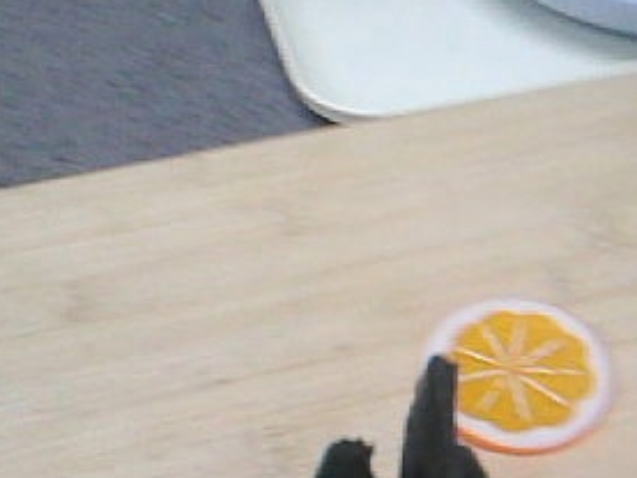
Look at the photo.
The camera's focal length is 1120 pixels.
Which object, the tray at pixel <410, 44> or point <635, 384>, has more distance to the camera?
The tray at pixel <410, 44>
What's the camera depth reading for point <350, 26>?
About 0.499 m
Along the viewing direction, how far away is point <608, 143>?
About 0.415 m
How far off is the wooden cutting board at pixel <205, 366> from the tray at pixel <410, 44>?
About 0.201 m
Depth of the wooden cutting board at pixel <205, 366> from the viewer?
About 0.346 m
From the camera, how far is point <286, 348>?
About 0.350 m
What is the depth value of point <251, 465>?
About 0.319 m
